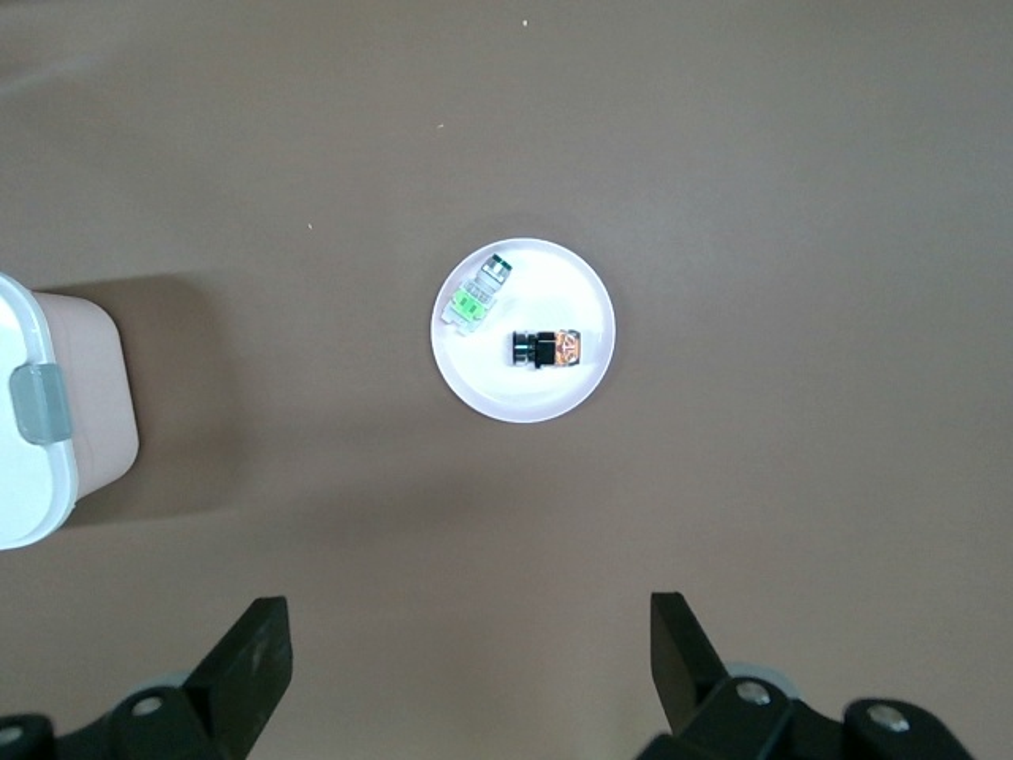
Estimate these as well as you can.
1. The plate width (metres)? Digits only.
0.185
